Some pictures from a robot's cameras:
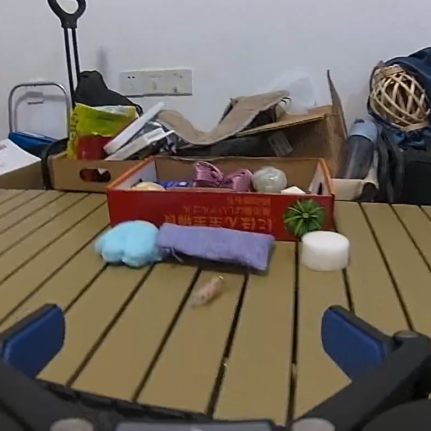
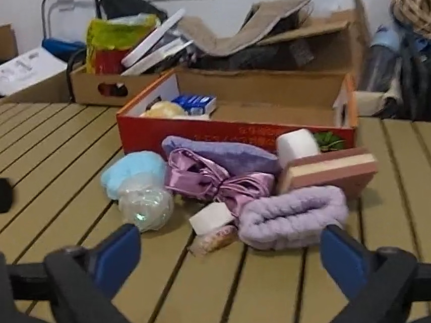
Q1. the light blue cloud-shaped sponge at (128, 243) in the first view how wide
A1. Best guess: 8.3 centimetres.

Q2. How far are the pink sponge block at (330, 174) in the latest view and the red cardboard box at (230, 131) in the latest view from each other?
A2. ~15.4 centimetres

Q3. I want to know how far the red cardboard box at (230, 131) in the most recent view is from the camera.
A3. That's 46.7 centimetres.

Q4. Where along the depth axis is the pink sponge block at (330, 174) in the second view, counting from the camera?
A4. I'd say 35.8 centimetres.

